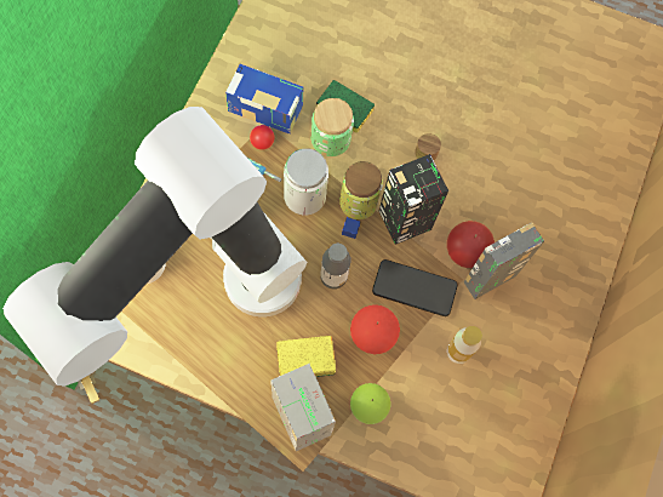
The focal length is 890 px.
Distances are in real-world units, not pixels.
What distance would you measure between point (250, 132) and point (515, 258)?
554mm

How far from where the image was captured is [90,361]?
3.532 feet

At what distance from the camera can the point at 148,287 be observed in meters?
1.547

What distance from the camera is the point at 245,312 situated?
5.018ft

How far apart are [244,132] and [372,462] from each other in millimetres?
637

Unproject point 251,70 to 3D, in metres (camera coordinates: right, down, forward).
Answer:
(-0.145, -0.322, 1.612)

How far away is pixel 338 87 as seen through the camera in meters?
1.664

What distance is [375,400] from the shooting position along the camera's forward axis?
4.726 feet

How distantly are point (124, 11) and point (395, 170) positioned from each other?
63.3 centimetres

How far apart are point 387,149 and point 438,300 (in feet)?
0.989

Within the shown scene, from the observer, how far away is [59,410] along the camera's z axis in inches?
90.46

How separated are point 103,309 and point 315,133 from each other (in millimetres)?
655

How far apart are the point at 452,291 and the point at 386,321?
0.159 m

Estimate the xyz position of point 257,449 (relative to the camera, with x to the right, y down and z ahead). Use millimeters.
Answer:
(-189, 512, 2290)

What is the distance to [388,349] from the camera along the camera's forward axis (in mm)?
1488

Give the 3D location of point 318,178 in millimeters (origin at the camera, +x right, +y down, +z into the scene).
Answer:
(-22, -116, 1485)

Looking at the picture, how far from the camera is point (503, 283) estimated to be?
1575mm

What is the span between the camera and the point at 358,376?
4.966 ft
